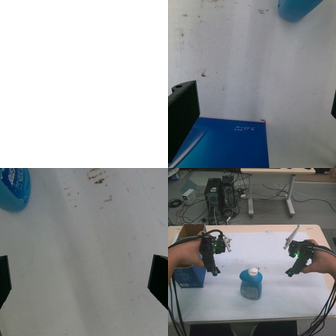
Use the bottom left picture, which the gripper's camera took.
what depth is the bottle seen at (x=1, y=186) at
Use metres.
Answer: 0.155 metres
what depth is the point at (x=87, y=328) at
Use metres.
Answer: 0.237 metres
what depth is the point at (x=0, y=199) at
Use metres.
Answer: 0.175 metres
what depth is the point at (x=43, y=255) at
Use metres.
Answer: 0.236 metres
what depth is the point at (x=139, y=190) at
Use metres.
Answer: 0.255 metres
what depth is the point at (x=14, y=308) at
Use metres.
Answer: 0.228 metres
